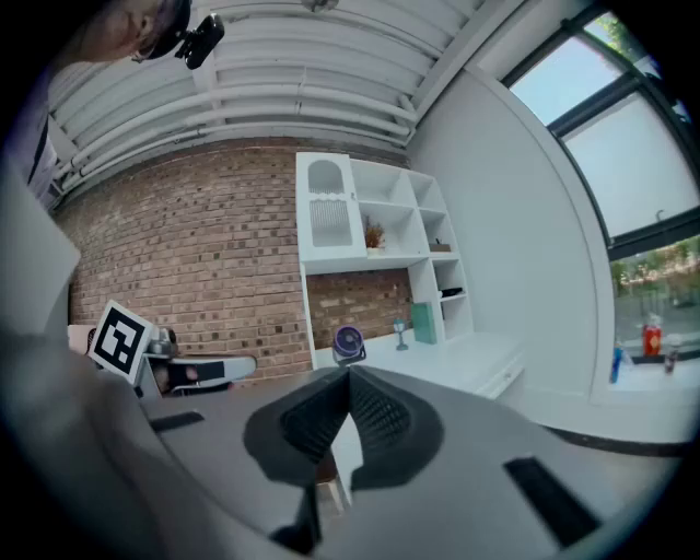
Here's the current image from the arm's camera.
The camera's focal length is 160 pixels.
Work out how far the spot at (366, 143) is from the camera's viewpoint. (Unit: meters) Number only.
1.364

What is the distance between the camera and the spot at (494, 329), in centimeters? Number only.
80.0

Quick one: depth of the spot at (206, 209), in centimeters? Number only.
83.7

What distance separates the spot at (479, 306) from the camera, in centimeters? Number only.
90.9

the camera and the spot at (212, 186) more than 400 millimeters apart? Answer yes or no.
yes

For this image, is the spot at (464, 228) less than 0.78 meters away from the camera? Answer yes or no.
no

